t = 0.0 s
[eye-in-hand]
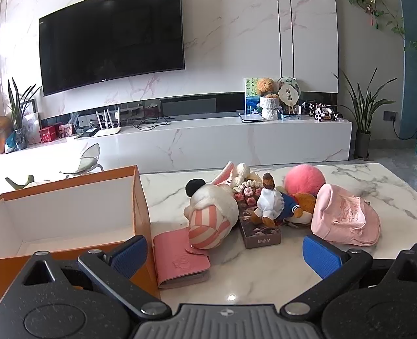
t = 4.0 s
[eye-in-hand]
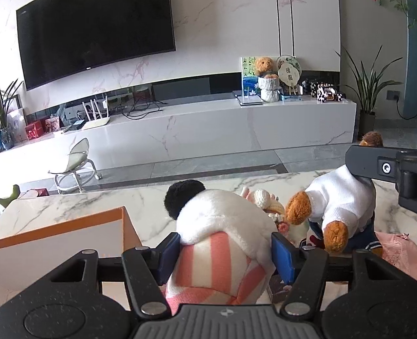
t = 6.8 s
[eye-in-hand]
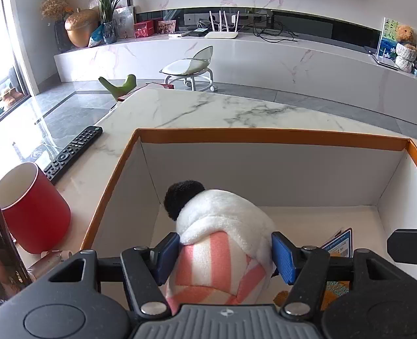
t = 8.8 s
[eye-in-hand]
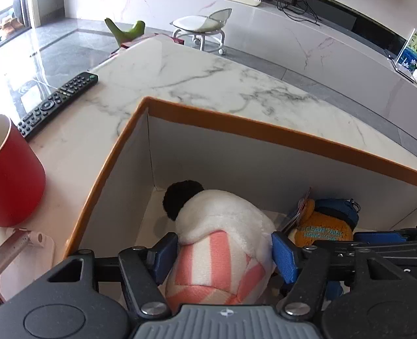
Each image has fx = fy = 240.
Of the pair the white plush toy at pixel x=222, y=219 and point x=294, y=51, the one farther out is point x=294, y=51.
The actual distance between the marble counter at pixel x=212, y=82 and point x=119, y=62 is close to 184 millimeters.
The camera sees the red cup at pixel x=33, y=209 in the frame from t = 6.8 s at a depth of 220 millimeters.
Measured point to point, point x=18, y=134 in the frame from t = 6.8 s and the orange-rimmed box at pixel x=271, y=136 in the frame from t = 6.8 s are 1939 millimeters apart.
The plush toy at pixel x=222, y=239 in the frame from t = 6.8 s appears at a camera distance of 123 millimeters.
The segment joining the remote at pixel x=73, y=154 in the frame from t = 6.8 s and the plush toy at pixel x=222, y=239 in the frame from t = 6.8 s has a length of 369 millimeters.
